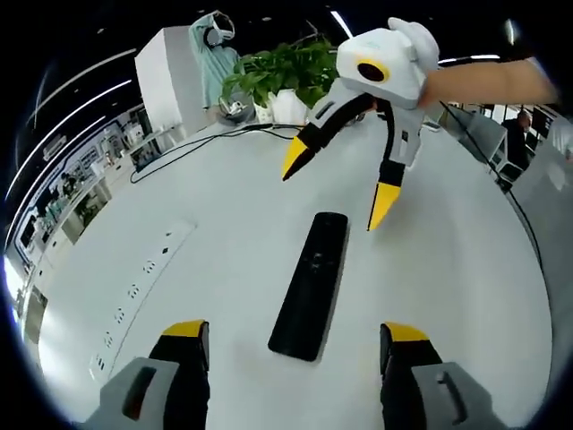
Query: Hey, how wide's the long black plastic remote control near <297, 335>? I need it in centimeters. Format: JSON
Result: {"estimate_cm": 3.9}
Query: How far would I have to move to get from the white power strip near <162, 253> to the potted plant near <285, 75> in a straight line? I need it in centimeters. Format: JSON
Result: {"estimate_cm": 46.7}
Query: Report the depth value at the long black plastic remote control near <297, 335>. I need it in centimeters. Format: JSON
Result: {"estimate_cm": 12.8}
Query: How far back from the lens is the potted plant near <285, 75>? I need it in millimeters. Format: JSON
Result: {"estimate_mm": 355}
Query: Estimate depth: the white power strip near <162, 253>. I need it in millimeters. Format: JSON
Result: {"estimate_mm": 219}
